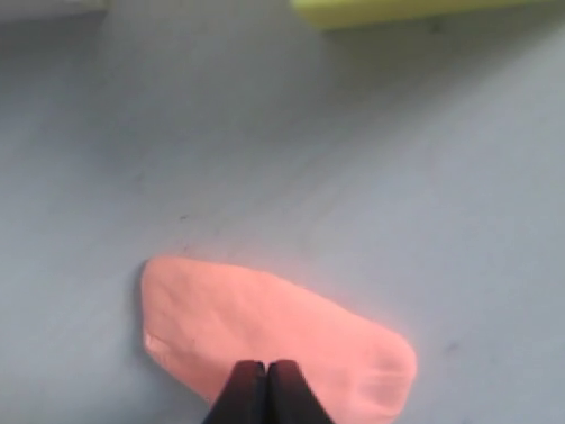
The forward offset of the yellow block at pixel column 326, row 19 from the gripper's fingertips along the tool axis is 23 millimeters.
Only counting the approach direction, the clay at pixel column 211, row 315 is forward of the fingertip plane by 21 millimeters.
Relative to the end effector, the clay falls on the left.
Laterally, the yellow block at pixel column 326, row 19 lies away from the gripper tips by 12 millimeters to the right.
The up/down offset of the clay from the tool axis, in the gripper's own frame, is 10 millimeters up.
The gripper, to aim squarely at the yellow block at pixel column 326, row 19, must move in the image up.
